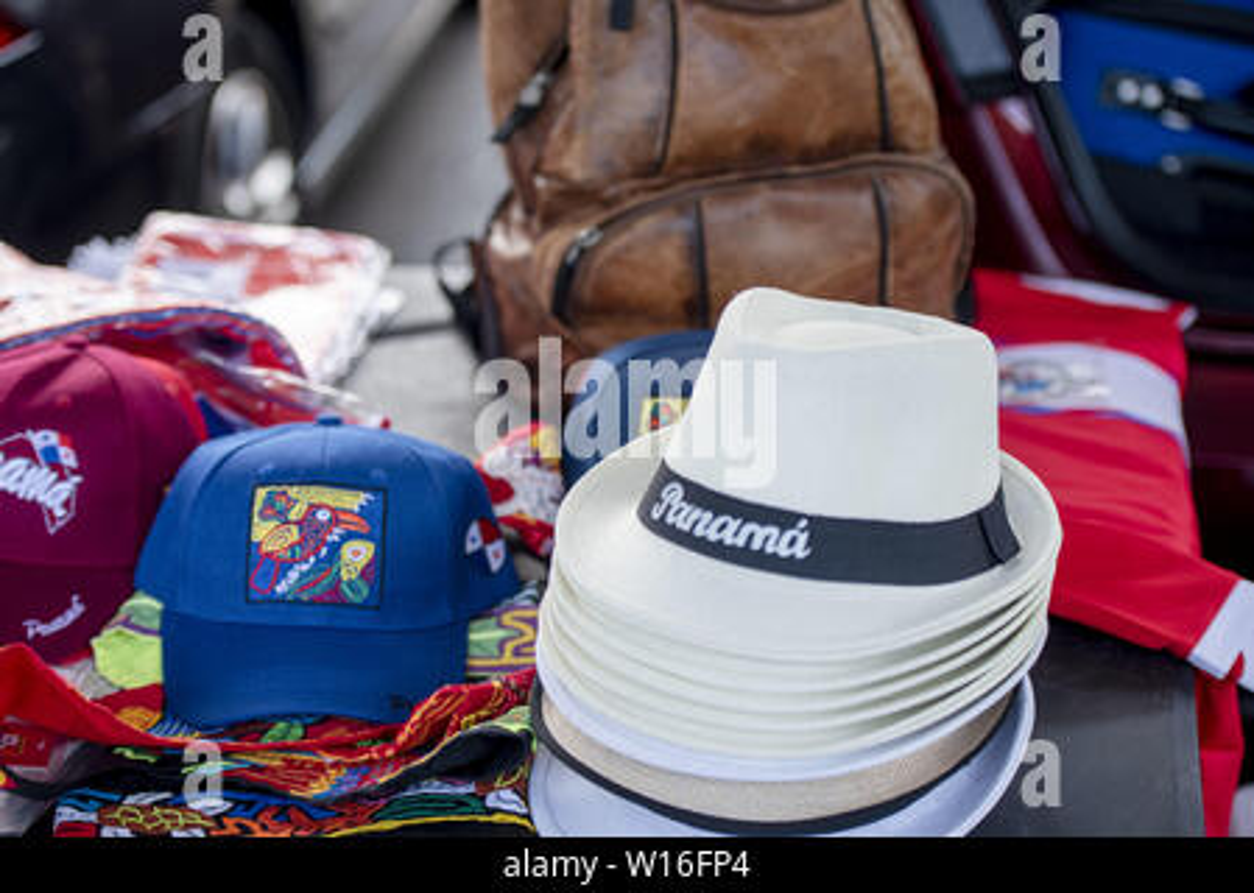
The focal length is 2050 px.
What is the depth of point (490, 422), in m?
1.510
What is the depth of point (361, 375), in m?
1.611
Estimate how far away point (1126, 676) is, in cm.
119.6
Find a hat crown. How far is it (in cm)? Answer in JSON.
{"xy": [844, 411], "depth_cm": 97.5}
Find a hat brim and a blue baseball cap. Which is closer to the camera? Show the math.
Hat brim: at (909, 821), depth ≈ 96.6 cm
Blue baseball cap: at (319, 573), depth ≈ 116.0 cm
Depths: 96.6 < 116.0
Closer: hat brim
